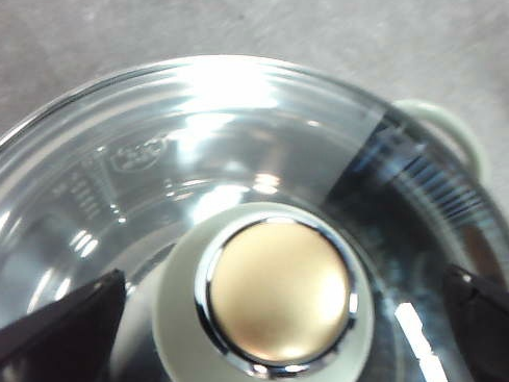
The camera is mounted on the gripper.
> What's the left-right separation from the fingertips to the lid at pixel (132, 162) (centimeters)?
Approximately 7.2 cm left.
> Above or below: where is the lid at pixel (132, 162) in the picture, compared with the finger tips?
In the picture, the lid at pixel (132, 162) is above the finger tips.
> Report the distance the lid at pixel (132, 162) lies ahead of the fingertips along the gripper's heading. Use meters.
0.098 m.
